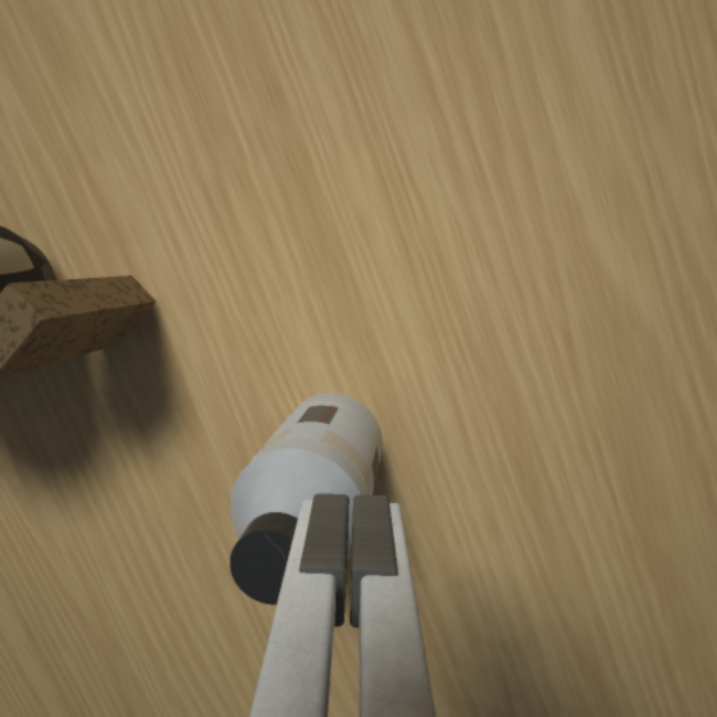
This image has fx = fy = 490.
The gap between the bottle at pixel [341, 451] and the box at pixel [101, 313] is 105 millimeters.
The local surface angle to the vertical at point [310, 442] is 0 degrees.
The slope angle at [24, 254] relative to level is 74 degrees.
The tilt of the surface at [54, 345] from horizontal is 90 degrees.
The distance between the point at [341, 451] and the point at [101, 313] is 141 millimeters.
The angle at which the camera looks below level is 76 degrees.
